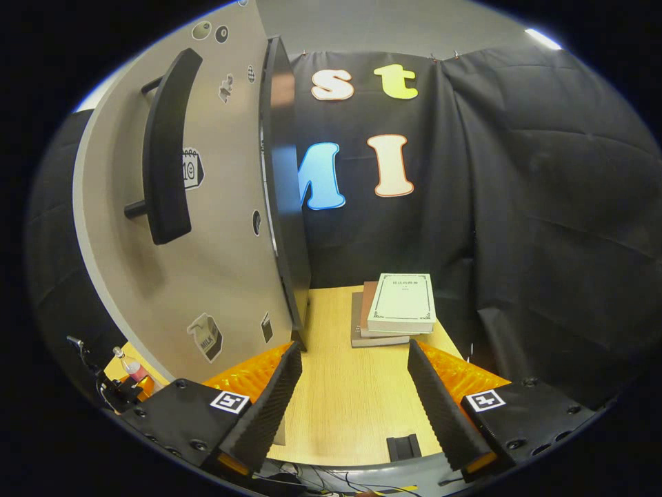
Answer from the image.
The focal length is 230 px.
Operator: Are the camera and the point at (493, 346) more than 100 centimeters apart? Write 1 for yes and 0 for no.
Robot: 0
Operator: Point to the open cabinet door.
Robot: (214, 208)
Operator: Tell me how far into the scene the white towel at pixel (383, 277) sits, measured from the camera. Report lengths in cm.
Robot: Not in frame
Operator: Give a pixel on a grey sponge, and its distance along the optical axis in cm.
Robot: Not visible
